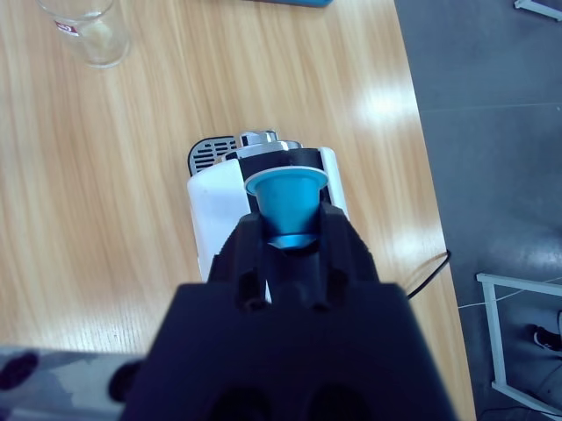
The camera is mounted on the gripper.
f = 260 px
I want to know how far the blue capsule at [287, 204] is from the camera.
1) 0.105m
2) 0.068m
1

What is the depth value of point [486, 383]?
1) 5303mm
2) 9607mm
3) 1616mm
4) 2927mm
3

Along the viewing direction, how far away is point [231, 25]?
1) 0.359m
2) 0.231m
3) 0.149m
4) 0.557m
1

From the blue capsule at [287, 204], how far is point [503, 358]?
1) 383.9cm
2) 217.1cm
2

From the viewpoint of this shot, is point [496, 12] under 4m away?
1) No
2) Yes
2

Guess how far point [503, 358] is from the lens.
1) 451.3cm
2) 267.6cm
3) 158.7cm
3

